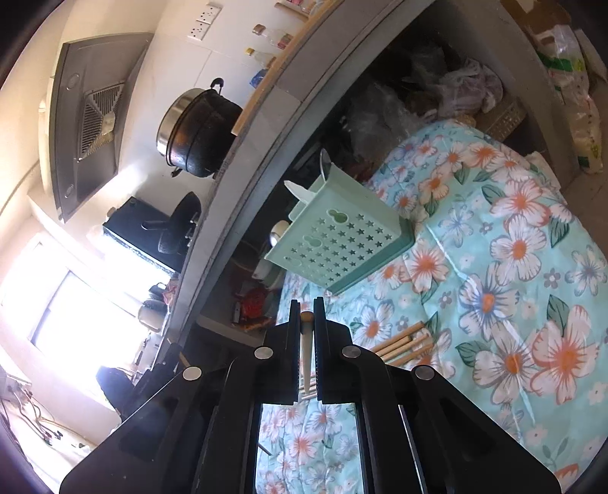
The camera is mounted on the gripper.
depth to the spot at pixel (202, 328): 104.1 centimetres
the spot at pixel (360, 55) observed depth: 29.1 centimetres
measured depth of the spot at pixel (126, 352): 119.4 centimetres
